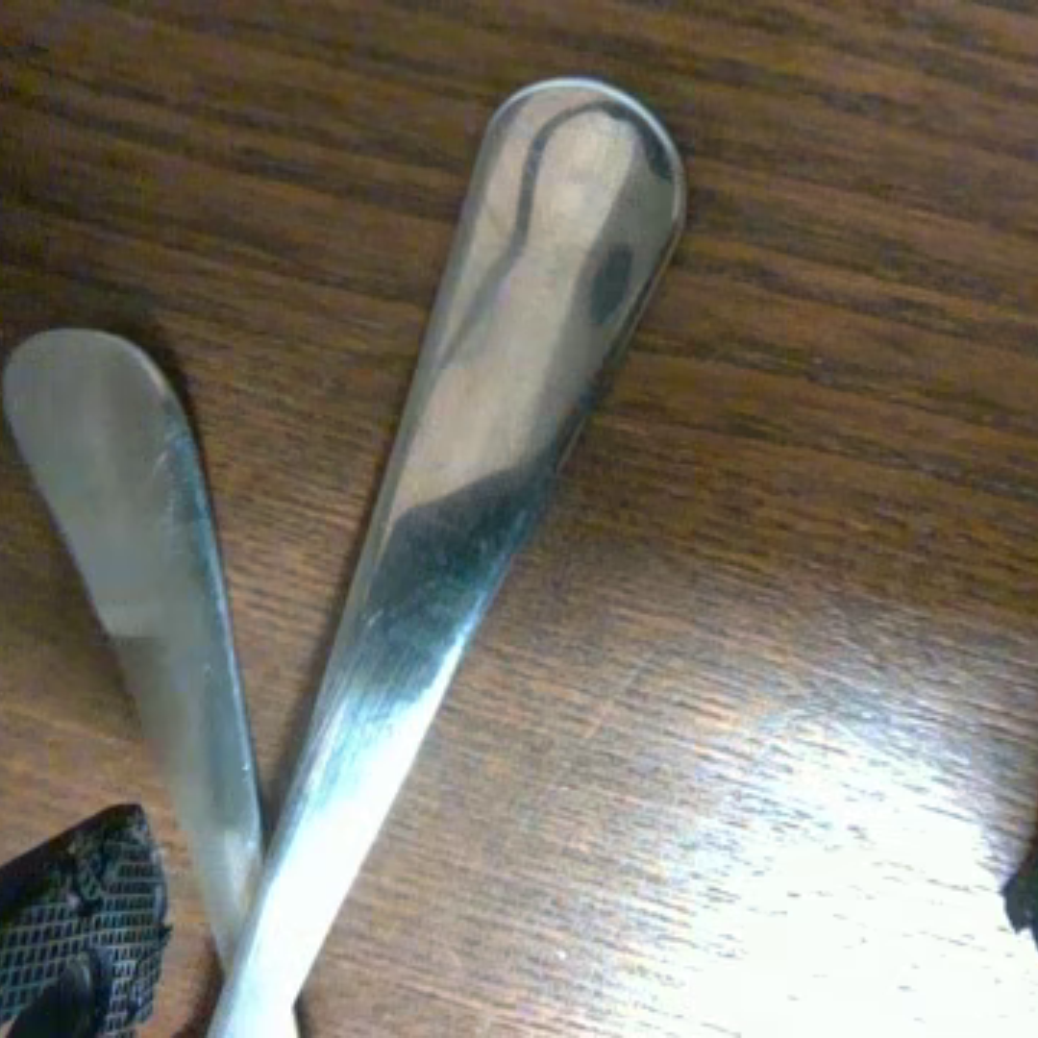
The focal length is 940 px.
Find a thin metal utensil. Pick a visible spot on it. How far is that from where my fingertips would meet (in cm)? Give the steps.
Where the fingertips would meet: pixel (592, 859), depth ≈ 9.5 cm
Thin metal utensil: pixel (87, 393), depth ≈ 9.3 cm
Forward = object depth − fingertip depth = 9.3 − 9.5 = -0.2 cm
Right of the fingertips ≈ -5.0 cm
Down from the fingertips ≈ -4.7 cm
Total distance = √(forward² + right² + down²) = √((-0.2)² + (-5.0)² + (-4.7)²) = 6.9 cm
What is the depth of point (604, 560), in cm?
9.2
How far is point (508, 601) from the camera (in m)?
0.095
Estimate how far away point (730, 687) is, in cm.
9.5
